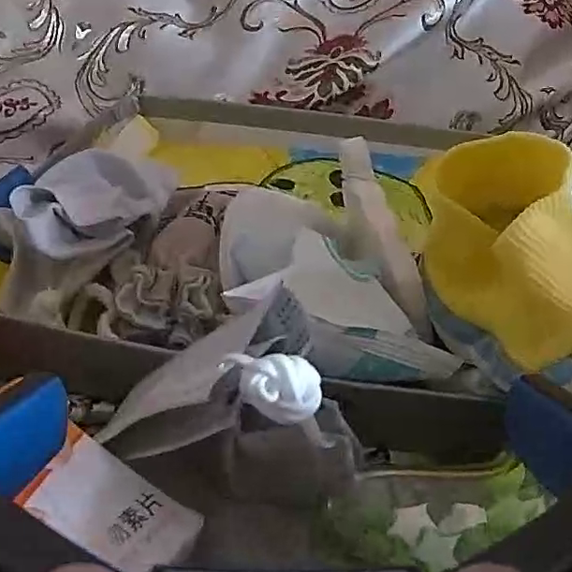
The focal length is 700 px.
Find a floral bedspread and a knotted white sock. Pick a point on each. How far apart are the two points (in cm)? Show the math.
Floral bedspread: at (183, 1), depth ≈ 54.7 cm
Knotted white sock: at (278, 387), depth ≈ 14.6 cm
Gap across the image ≈ 22.7 cm
Depth gap = 54.7 − 14.6 = 40.1 cm
Straight-line distance = √(gap across the image² + depth gap²) = √(22.7² + 40.1²) = 46.1 cm
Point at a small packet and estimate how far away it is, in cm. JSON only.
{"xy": [110, 508], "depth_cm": 17.8}
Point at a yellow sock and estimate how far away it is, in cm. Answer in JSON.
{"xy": [520, 244], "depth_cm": 18.2}
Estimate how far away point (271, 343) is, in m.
0.17
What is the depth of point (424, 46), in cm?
52.1
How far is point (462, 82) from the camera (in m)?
0.51
